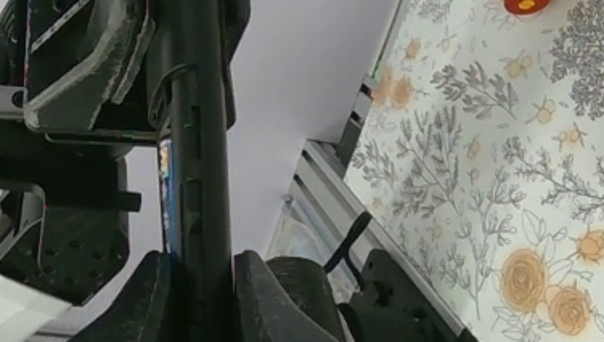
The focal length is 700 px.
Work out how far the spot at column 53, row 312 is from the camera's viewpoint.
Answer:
approximately 36.7 centimeters
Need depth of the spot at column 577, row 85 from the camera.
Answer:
approximately 43.9 centimeters
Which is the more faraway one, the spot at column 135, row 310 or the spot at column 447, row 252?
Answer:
the spot at column 447, row 252
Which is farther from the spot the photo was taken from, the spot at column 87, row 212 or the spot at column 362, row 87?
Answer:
the spot at column 362, row 87
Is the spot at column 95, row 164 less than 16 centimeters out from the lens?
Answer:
no
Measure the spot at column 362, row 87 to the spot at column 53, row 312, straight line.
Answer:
approximately 44.4 centimeters
